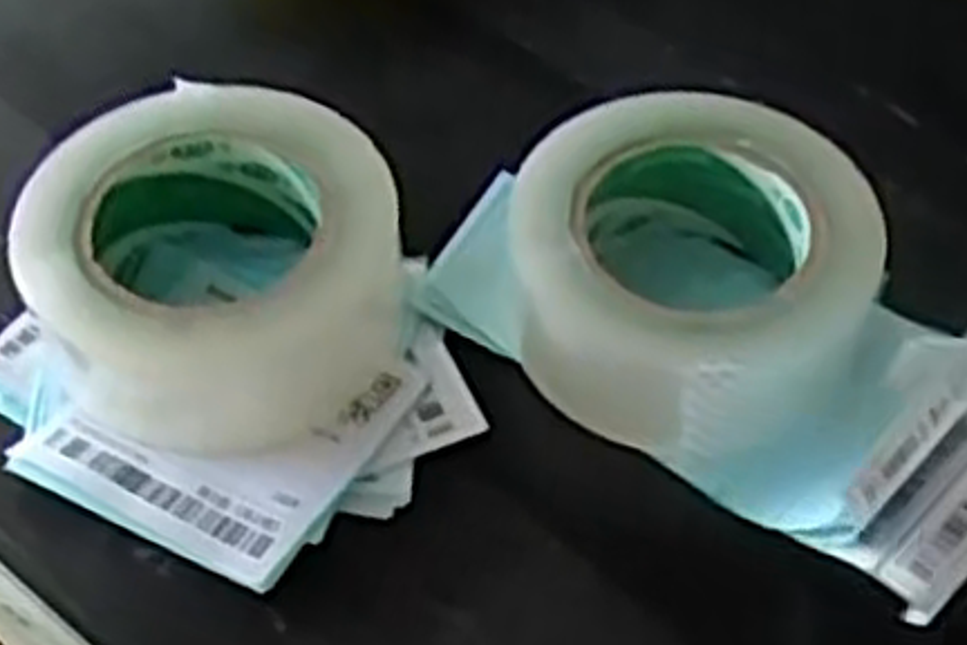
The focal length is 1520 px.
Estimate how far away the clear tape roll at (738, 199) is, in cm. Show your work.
Edge pixels: (509, 252), (889, 252)
Actual span ≈ 13.0 cm
Apparent span = 889 - 509 = 380 px
Depth = focal length * actual span / apparent span = 1520 * 13.0 / 380 = 52.0 cm
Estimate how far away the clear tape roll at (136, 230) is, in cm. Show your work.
Edge pixels: (7, 268), (404, 268)
Actual span ≈ 13.5 cm
Apparent span = 404 - 7 = 397 px
Depth = focal length * actual span / apparent span = 1520 * 13.5 / 397 = 51.7 cm
